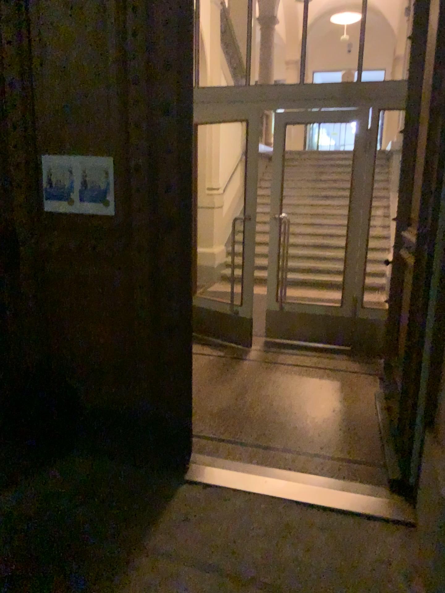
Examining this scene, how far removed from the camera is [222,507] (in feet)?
8.02

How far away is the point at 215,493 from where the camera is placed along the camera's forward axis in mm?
2553

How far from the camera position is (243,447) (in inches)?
119

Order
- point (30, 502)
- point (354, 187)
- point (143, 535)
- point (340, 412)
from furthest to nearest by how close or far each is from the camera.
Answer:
1. point (354, 187)
2. point (340, 412)
3. point (30, 502)
4. point (143, 535)

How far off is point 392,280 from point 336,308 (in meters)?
1.73

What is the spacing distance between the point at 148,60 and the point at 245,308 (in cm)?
284

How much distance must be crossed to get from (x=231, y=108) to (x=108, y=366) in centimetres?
279

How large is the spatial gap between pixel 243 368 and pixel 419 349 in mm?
2005

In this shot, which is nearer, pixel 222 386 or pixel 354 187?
pixel 222 386

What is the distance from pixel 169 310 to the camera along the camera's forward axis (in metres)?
2.65

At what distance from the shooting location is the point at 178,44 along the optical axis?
235 cm

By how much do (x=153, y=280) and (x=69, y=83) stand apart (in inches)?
43.4

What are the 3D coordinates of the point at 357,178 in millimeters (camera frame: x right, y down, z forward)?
(1222, -1008, 4469)

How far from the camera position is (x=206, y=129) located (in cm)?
473

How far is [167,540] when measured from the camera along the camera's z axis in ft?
7.31

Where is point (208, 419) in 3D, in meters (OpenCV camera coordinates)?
(-0.09, 0.88, 3.37)

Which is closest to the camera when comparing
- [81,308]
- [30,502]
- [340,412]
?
[30,502]

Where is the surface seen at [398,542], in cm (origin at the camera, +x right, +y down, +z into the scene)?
(80, 113, 222)

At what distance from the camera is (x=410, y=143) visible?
9.92 feet

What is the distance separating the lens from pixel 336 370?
432cm

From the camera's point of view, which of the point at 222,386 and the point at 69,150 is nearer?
the point at 69,150

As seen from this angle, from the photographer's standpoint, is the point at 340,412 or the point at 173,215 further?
the point at 340,412

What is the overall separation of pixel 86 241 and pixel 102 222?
0.49 feet
